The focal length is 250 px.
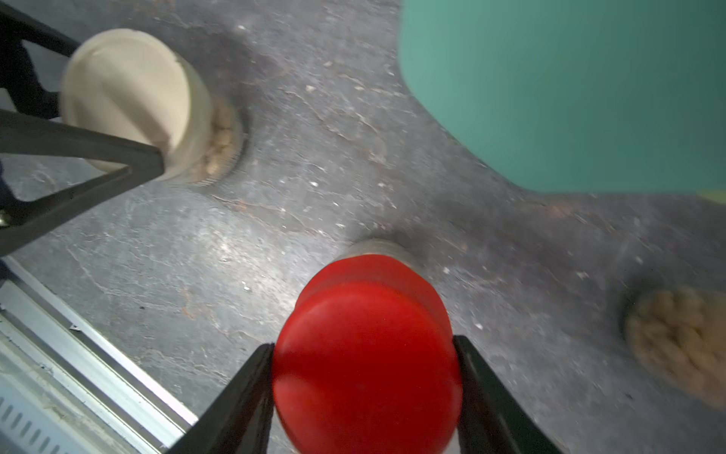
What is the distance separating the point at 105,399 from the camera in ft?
0.76

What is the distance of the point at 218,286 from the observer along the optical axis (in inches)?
8.89

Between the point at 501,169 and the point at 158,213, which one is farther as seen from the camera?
the point at 158,213

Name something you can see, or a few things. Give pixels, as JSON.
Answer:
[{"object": "red-lidded clear cylindrical jar", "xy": [367, 392]}]

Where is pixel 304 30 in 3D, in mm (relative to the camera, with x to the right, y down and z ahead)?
(-45, -151, 218)

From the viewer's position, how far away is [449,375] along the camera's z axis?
2.98 inches

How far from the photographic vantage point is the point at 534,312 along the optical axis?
217 mm

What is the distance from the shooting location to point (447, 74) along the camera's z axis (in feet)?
0.53

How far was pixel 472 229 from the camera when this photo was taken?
0.22 m

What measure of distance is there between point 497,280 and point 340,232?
0.14m

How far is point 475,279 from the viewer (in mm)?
218

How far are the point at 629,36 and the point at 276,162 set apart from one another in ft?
0.69

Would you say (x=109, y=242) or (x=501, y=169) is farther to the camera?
(x=109, y=242)

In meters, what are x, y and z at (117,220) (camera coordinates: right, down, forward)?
(-0.216, 0.001, 0.227)

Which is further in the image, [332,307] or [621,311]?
[621,311]

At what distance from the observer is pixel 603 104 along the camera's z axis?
0.10 metres

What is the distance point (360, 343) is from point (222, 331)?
0.660 ft

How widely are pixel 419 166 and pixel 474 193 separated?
5.2 cm
